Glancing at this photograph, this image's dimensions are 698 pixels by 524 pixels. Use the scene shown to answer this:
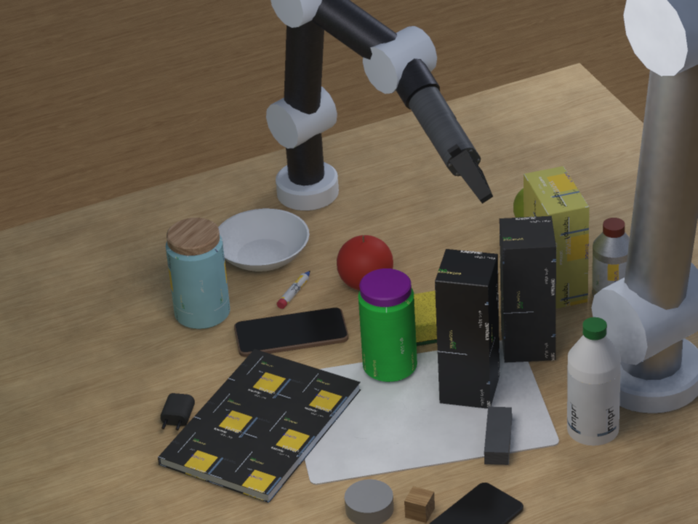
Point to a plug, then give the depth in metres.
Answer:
[177,410], 2.783 metres

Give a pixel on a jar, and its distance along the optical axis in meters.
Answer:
(197, 273), 2.889 meters

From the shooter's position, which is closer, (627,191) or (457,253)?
(457,253)

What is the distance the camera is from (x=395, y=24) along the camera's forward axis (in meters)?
5.18

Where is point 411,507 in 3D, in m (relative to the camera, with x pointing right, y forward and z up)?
(0.077, 2.614, -0.302)

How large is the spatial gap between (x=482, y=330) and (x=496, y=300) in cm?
5.9

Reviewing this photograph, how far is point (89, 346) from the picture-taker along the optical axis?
9.633ft

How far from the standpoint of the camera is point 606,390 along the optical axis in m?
2.67

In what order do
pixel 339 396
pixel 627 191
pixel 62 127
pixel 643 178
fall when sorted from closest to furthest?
pixel 643 178 < pixel 339 396 < pixel 627 191 < pixel 62 127

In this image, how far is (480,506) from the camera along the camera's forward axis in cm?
262.6

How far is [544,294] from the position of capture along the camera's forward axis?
278.5 cm

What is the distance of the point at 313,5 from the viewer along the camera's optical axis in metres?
2.94

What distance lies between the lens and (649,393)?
2.74m

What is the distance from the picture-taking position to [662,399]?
8.994ft

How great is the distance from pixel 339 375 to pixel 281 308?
0.564 feet

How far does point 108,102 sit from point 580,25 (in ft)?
3.77

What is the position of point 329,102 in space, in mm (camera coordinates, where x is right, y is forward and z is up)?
(-28, 3105, 232)

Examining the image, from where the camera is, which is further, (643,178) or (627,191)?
(627,191)

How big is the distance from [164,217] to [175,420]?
18.90 inches
